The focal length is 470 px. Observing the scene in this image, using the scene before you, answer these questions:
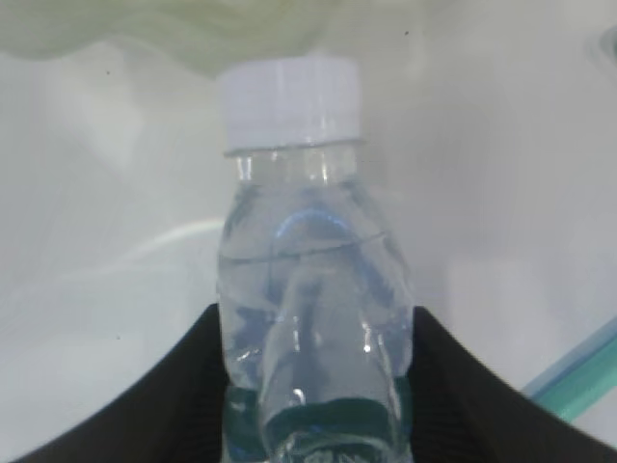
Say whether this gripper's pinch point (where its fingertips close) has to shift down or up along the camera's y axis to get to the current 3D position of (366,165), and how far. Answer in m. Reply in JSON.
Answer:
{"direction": "up", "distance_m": 0.052}

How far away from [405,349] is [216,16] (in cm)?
14.9

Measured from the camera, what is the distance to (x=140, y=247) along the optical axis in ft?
0.619

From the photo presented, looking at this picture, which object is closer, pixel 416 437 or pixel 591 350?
pixel 416 437

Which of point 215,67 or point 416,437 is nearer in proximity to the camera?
point 416,437

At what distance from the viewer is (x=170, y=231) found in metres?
0.190

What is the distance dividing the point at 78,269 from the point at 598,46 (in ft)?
0.760

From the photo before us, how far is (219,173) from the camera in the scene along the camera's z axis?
191 millimetres

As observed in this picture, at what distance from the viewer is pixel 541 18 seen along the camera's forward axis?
0.200m

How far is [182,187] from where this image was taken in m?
0.190

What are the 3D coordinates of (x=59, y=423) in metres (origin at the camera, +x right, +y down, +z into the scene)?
(-0.097, 0.081, 0.185)

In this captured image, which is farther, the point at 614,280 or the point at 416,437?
the point at 614,280

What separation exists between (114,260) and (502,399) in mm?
155

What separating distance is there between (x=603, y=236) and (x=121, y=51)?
210 mm

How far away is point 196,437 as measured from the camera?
0.283ft

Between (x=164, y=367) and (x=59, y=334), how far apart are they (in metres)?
0.122

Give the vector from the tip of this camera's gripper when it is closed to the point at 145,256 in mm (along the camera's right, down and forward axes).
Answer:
(-67, -16, 68)

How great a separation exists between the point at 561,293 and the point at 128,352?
0.177 metres

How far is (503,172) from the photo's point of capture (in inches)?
7.78

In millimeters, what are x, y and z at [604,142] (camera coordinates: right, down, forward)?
(124, -31, 200)

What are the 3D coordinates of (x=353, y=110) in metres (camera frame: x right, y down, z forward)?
(0.018, -0.043, 0.192)

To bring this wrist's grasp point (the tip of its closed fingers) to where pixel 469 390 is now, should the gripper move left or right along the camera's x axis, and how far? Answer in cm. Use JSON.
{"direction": "right", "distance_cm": 2.5}

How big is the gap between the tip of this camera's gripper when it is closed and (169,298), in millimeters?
89

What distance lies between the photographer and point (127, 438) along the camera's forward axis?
0.066 meters

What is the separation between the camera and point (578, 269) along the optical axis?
0.198m
